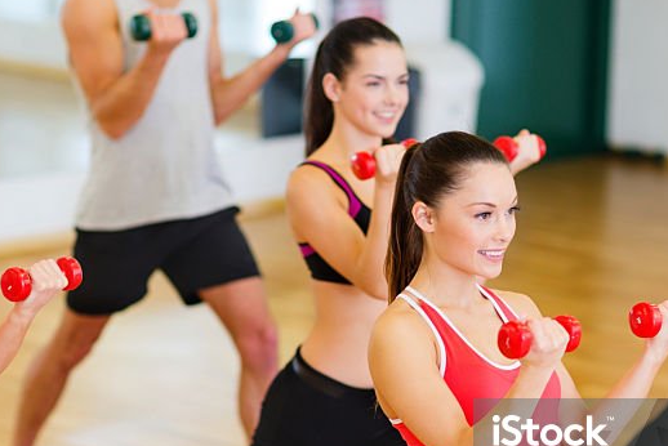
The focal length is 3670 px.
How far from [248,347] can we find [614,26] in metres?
10.7

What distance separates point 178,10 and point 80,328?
2.75 ft

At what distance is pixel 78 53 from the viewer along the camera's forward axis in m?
8.86

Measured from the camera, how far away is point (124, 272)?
8979mm

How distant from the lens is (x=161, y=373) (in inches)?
467

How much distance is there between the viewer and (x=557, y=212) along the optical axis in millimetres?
16761

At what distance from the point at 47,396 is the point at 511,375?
4158 millimetres

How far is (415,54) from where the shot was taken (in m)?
16.8

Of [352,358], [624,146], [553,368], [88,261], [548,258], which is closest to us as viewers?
[553,368]

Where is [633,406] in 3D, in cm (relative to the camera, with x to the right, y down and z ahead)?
(43, 26, 520)

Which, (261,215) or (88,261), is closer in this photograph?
(88,261)

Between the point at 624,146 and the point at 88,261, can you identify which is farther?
the point at 624,146

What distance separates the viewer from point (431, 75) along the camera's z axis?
16446 mm

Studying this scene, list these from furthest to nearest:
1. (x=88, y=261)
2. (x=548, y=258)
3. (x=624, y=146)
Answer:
1. (x=624, y=146)
2. (x=548, y=258)
3. (x=88, y=261)

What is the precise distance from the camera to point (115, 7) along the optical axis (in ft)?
28.7

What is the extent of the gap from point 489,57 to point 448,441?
13.4 meters

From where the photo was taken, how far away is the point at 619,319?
13.2m

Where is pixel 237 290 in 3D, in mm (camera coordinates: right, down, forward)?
(-232, 164, 8872)

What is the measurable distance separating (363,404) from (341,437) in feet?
0.24

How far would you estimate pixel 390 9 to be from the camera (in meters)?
17.1

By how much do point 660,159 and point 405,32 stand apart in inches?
97.3

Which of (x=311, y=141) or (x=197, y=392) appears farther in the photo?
(x=197, y=392)

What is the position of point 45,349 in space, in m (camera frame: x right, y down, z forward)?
(-0.73, 0.32, 9.27)
